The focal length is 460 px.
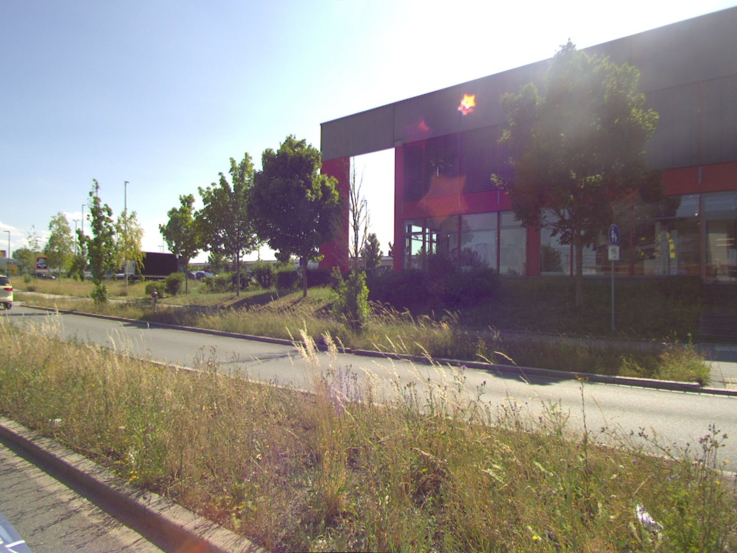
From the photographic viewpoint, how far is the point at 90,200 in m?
21.3

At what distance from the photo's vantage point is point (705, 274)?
19509 mm

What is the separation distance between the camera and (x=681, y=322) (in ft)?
44.6

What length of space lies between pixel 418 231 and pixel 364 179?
2141 cm

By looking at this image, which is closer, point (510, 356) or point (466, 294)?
point (510, 356)

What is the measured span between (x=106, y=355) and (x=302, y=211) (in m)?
13.7

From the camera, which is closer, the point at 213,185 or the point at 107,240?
the point at 107,240

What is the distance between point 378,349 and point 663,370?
216 inches

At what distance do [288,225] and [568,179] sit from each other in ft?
39.6

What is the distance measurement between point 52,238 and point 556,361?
155 feet

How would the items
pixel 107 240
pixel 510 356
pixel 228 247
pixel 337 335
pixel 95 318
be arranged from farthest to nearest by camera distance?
pixel 228 247 > pixel 107 240 > pixel 95 318 > pixel 337 335 > pixel 510 356

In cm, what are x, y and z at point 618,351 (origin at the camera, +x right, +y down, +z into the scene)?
(533, 155, 1016)

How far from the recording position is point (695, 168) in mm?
19813

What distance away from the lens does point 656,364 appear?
27.5 ft

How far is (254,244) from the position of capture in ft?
88.5

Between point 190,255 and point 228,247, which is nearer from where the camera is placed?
point 228,247

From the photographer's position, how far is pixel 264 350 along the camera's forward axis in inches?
433

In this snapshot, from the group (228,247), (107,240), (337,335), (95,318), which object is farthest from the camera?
(228,247)

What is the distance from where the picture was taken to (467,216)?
26.1 meters

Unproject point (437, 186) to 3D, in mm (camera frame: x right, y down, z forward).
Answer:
(3935, -4969, 26550)

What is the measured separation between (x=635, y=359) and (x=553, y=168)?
8.52 metres

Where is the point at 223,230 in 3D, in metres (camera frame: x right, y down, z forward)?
(-8.35, -2.58, 25.87)

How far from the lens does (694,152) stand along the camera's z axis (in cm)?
1970
